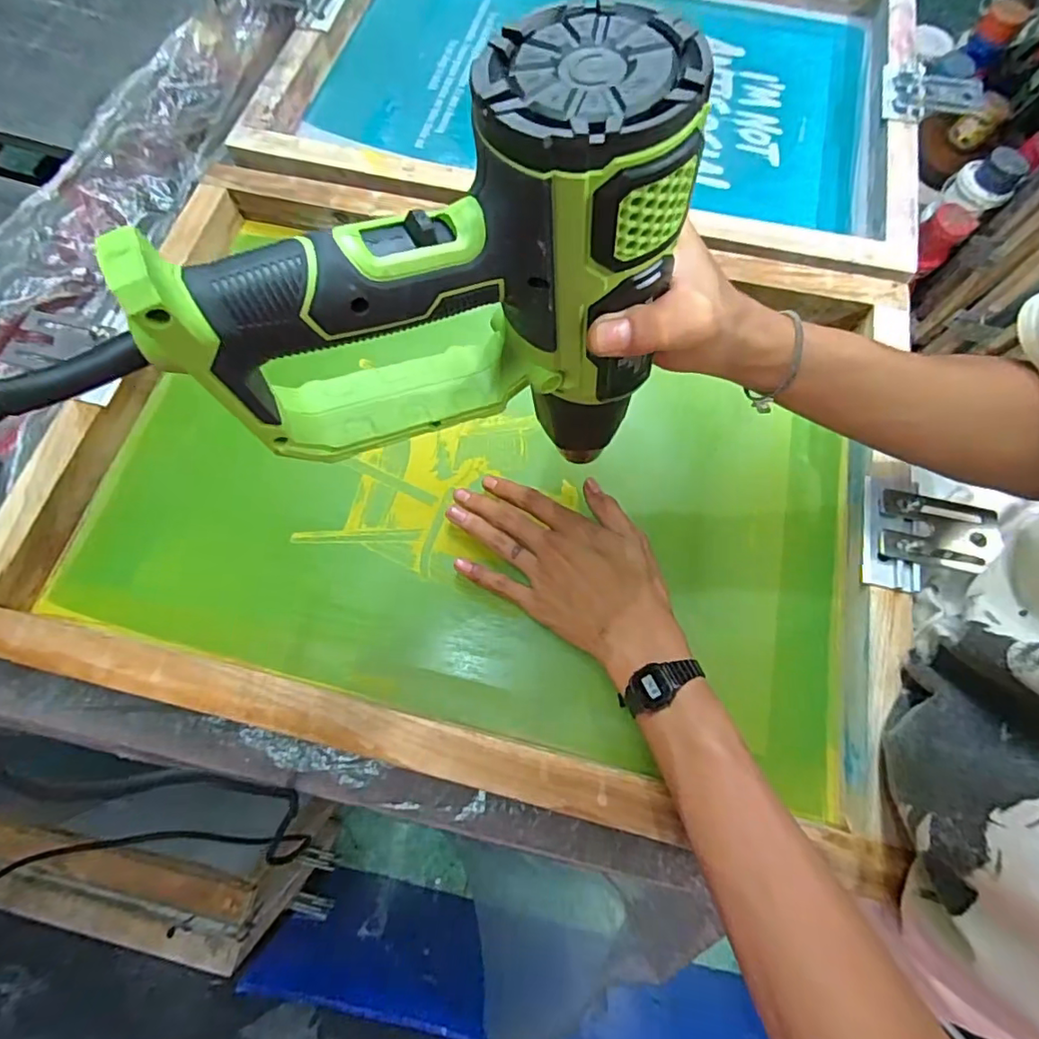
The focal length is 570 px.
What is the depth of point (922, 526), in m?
0.40
